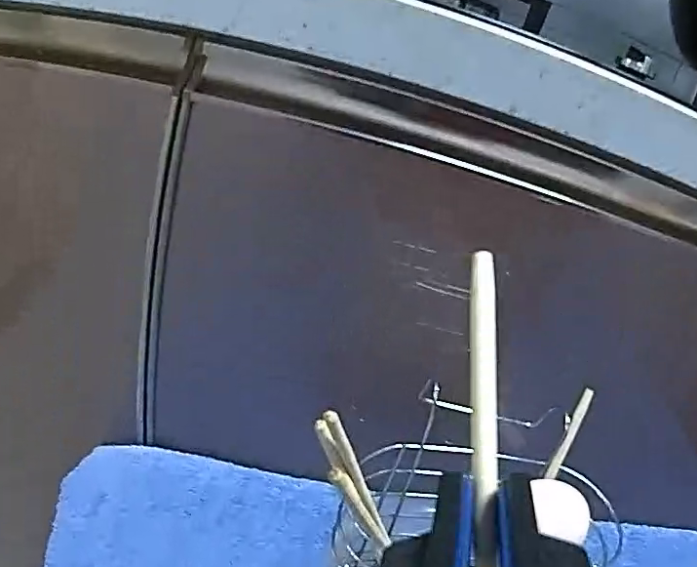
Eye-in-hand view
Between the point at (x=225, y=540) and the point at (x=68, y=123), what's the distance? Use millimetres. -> Approx. 288 mm.
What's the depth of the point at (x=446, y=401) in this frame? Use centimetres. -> Approx. 41.4 cm.
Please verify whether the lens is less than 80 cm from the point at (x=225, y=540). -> Yes.
